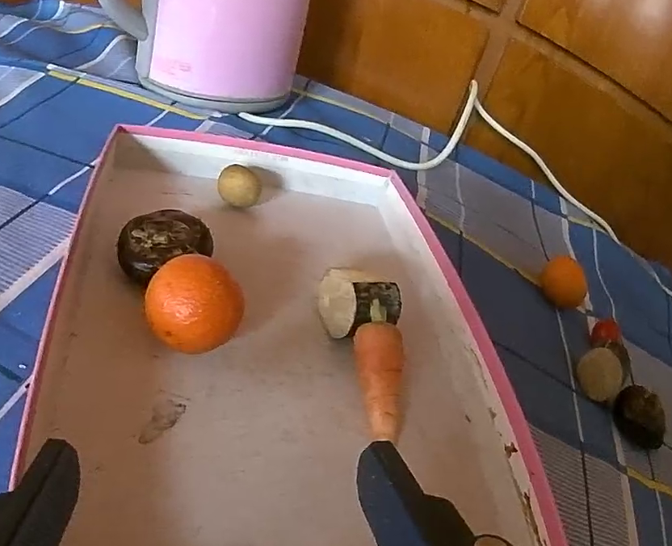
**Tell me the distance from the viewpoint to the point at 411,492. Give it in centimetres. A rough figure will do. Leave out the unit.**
9

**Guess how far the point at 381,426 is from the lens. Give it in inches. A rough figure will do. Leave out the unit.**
8

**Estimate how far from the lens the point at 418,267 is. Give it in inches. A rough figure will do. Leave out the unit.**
11

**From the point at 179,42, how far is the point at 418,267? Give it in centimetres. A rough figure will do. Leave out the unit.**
26

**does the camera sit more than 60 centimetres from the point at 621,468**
no

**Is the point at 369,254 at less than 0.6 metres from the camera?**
yes

